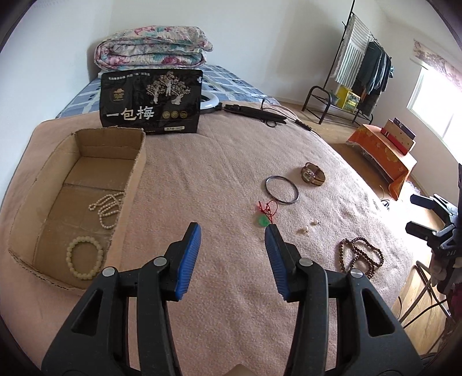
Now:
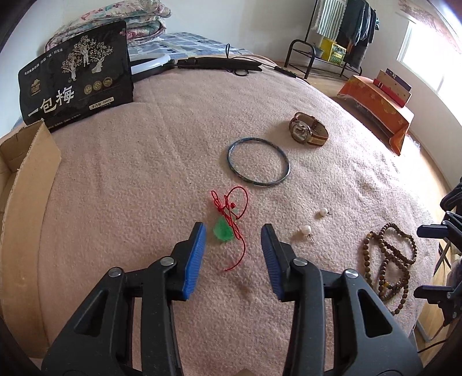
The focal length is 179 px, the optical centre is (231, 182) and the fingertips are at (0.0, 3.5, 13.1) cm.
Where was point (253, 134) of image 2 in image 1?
[279, 174]
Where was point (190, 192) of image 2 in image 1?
[246, 200]
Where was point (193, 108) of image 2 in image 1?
[242, 149]
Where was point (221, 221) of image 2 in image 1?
[263, 216]
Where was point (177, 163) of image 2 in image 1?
[237, 184]
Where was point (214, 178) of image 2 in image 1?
[258, 195]
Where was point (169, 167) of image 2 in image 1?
[232, 185]
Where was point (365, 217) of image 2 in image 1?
[342, 231]
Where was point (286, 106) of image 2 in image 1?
[300, 156]
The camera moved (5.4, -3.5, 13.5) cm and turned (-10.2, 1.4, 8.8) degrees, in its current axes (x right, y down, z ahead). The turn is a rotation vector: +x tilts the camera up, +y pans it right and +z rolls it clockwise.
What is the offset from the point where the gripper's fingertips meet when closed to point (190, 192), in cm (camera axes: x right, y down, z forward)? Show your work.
Match in image 1: (246, 200)
Lens distortion: small
With the camera's turn undone = (246, 200) rotated by (10.2, -1.4, -8.8) degrees = (242, 166)
Parallax in x = 242 - 190 = 52 px
Pixels from centre = 242 - 231 = 11 px
Depth = (focal length * move right - pixels from centre * move ahead) / parallax = (179 * 5.4 - 11 * 13.5) / 52 = (966.6 - 148.5) / 52 = 818.1 / 52 = 15.7 cm
Right of the camera = (x - centre x) * depth / focal length = (190 - 231) * 15.7 / 179 = -3.6 cm
Down from the camera = (y - centre y) * depth / focal length = (192 - 182) * 15.7 / 179 = 0.9 cm
From the fingertips = (right, down, depth) - fingertips = (-3.6, 0.9, 15.7) - (0.0, 3.5, 13.1) = (-3.6, -2.6, 2.6) cm
Between the fingers? no
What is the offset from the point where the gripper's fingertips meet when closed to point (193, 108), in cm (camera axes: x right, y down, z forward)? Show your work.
Match in image 1: (242, 149)
Lens distortion: too large to triangulate
Depth by eye: about 24.5 cm
Right of the camera: about -5.7 cm
Down from the camera: about -11.0 cm
From the fingertips = (right, down, depth) - fingertips = (-5.7, -11.0, 24.5) - (0.0, 3.5, 13.1) = (-5.7, -14.5, 11.4) cm
Between the fingers? no
